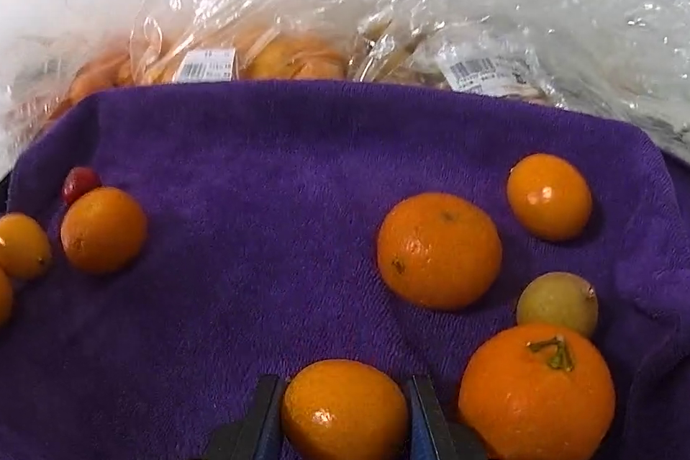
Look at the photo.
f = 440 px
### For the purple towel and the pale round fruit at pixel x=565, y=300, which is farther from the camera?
My answer is the purple towel.

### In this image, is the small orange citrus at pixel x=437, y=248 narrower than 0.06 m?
yes

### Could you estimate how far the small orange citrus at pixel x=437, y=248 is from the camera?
Approximately 0.133 m.

